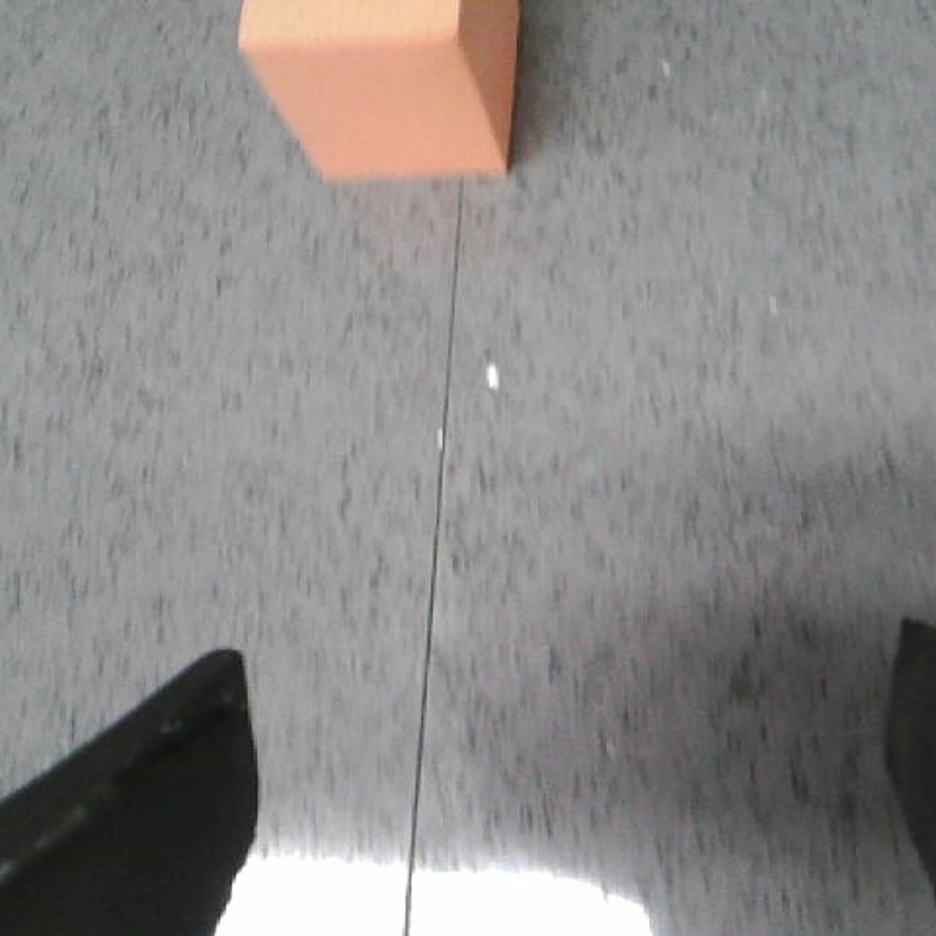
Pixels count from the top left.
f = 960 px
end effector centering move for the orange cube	5 centimeters to the left, 7 centimeters up
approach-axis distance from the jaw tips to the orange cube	18 centimeters
